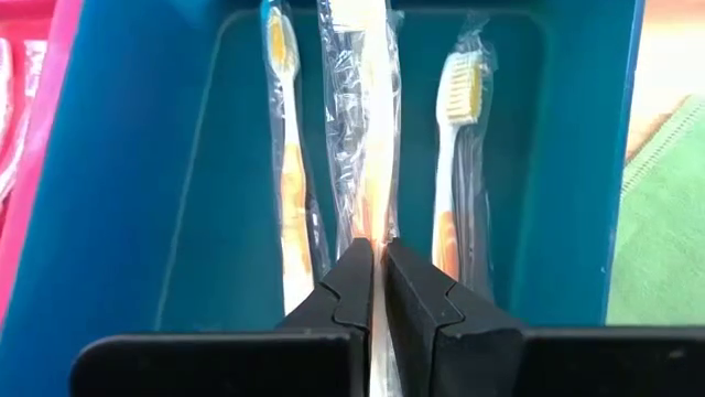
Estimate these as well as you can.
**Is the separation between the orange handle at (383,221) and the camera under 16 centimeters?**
Yes.

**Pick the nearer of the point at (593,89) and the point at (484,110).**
point at (593,89)

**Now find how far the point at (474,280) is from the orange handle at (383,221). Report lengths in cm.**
5.0

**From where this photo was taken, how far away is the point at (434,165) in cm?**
15.1

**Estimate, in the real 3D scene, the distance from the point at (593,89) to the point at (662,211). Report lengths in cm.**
6.8

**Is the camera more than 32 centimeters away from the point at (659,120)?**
No.

